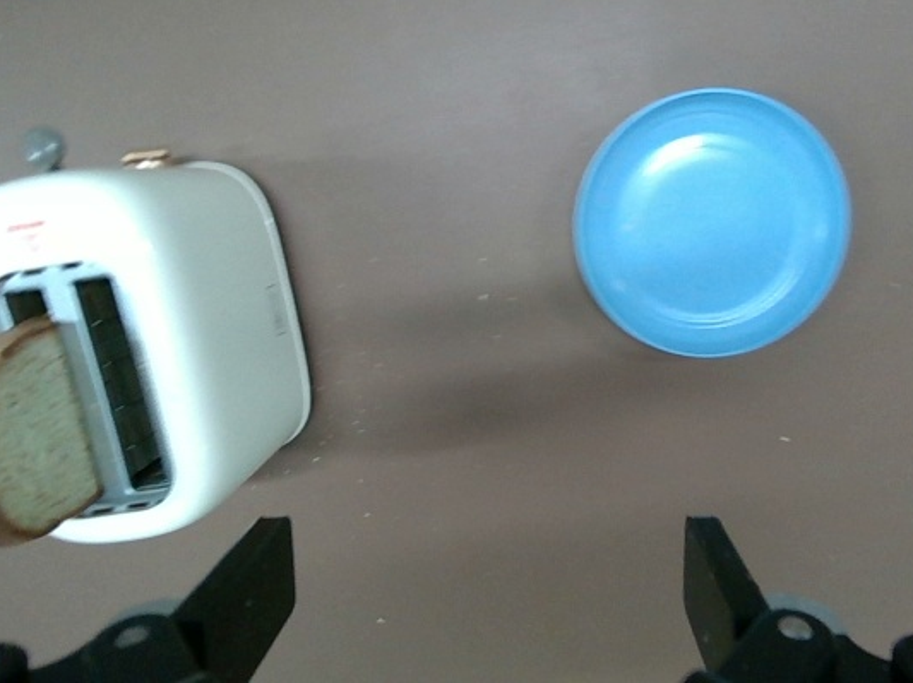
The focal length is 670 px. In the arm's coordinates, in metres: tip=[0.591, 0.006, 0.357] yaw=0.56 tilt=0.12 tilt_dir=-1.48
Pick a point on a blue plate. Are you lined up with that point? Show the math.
Blue plate: at (711, 219)
Going straight down, the gripper lands at: (543, 270)
Gap right in the image: about 0.128 m
Gap up in the image: about 0.038 m
Image right, in the arm's axes = (cos(yaw), sin(yaw)) = (cos(0.56), sin(0.56)) = (0.847, 0.531)
Image up, in the arm's axes = (-sin(yaw), cos(yaw)) = (-0.531, 0.847)
Move = gap right * image right + gap up * image up = 0.128 * (0.847, 0.531) + 0.038 * (-0.531, 0.847) = (0.088, 0.100) m
New position = tip + move = (0.591, 0.006) + (0.088, 0.100) = (0.679, 0.106) m
Distance to move = sqrt(0.088^2 + 0.100^2) = 0.133 m
Lined up (within 0.02 m)? 0.133 >= 0.02, so no
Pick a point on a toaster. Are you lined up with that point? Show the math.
Toaster: at (153, 259)
Going straight down, the gripper lands at: (543, 270)
Gap right in the image: about -0.211 m
Gap up in the image: about 0.039 m
Image right, in the arm's axes = (cos(yaw), sin(yaw)) = (cos(0.56), sin(0.56)) = (0.847, 0.531)
Image up, in the arm's axes = (-sin(yaw), cos(yaw)) = (-0.531, 0.847)
Move = gap right * image right + gap up * image up = -0.211 * (0.847, 0.531) + 0.039 * (-0.531, 0.847) = (-0.199, -0.079) m
New position = tip + move = (0.591, 0.006) + (-0.199, -0.079) = (0.392, -0.073) m
Distance to move = sqrt((-0.199)^2 + (-0.079)^2) = 0.214 m
Lined up (within 0.02 m)? 0.214 >= 0.02, so no
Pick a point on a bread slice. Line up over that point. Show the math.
Bread slice: at (38, 473)
Going straight down, the gripper lands at: (543, 270)
Gap right in the image: about -0.260 m
Gap up in the image: about -0.068 m
Image right, in the arm's axes = (cos(yaw), sin(yaw)) = (cos(0.56), sin(0.56)) = (0.847, 0.531)
Image up, in the arm's axes = (-sin(yaw), cos(yaw)) = (-0.531, 0.847)
Move = gap right * image right + gap up * image up = -0.260 * (0.847, 0.531) + (-0.068) * (-0.531, 0.847) = (-0.184, -0.196) m
New position = tip + move = (0.591, 0.006) + (-0.184, -0.196) = (0.407, -0.190) m
Distance to move = sqrt((-0.184)^2 + (-0.196)^2) = 0.269 m
Lined up already (within 0.02 m)? 0.269 >= 0.02, so no
